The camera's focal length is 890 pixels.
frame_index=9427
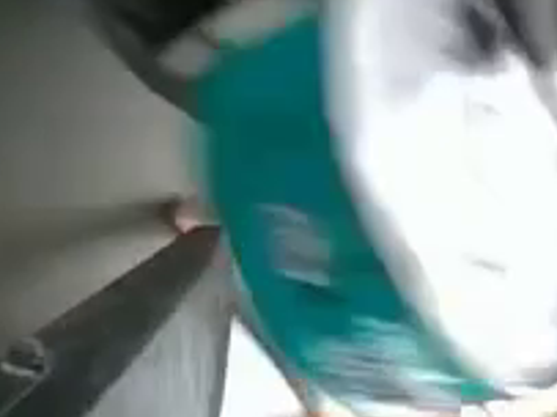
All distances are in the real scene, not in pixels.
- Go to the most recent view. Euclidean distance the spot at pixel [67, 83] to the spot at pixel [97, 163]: 4.1 centimetres
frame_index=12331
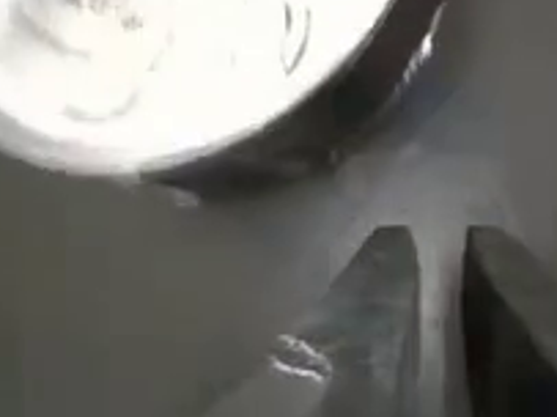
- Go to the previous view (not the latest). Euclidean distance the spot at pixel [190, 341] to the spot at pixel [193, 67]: 18.4 centimetres
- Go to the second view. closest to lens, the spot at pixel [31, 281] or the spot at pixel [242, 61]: the spot at pixel [242, 61]
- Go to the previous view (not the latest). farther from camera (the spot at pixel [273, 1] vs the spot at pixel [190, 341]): the spot at pixel [273, 1]
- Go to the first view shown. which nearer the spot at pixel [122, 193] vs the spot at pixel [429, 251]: the spot at pixel [429, 251]
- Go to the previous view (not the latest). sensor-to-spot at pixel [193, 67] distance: 26.4 centimetres
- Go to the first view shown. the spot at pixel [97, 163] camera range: 43.8 centimetres
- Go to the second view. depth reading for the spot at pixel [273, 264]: 15.0 centimetres
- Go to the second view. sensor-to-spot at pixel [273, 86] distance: 11.5 centimetres
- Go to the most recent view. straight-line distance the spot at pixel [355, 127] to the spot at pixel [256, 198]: 2.1 centimetres
